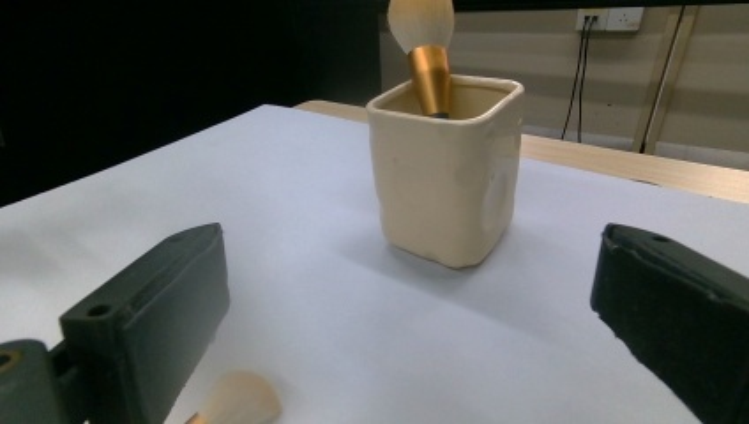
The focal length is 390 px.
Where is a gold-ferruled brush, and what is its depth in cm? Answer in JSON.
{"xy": [424, 46], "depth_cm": 25.5}
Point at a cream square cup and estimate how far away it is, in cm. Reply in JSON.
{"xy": [442, 172], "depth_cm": 22.0}
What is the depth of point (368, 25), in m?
1.36
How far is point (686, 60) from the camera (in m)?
1.11
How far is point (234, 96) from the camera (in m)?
1.10
